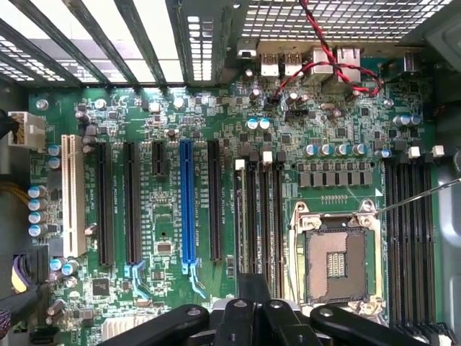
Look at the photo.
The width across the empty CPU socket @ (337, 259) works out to 1.9 in.
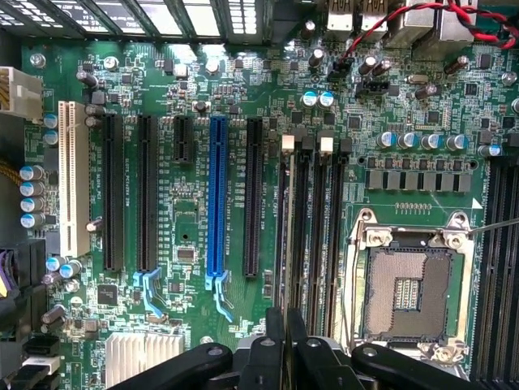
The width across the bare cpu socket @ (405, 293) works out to 1.9 in.
